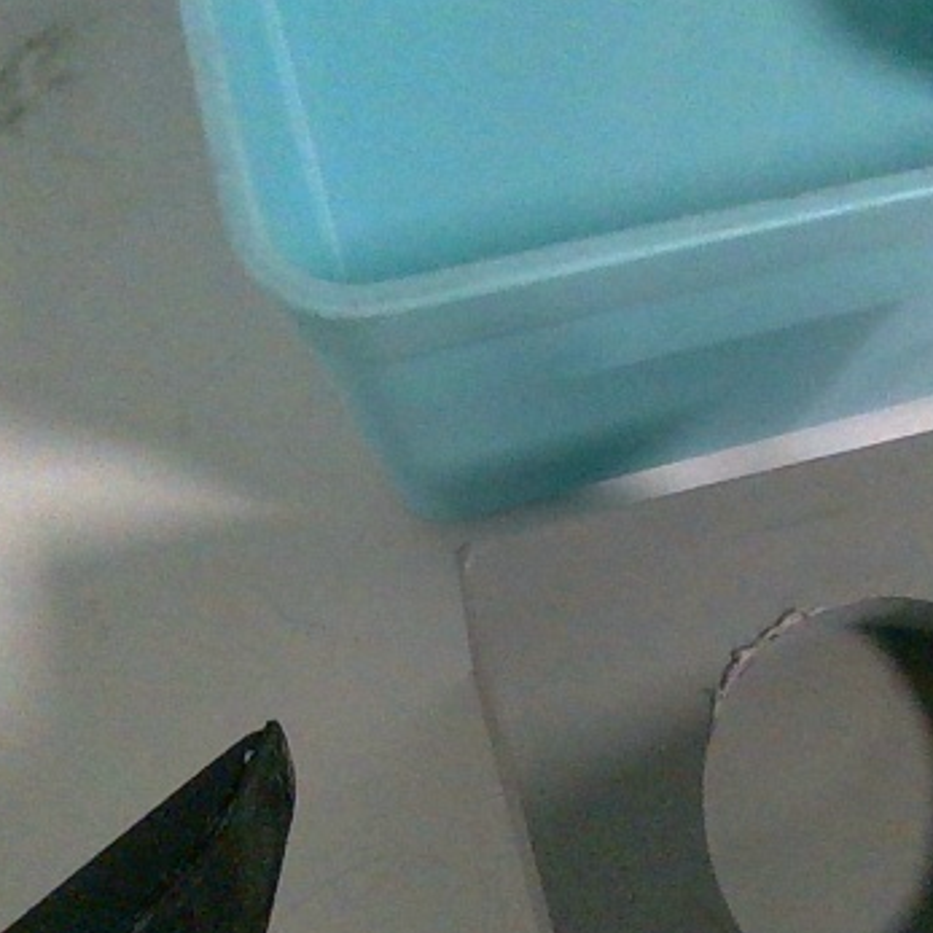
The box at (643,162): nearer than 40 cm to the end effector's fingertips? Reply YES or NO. YES.
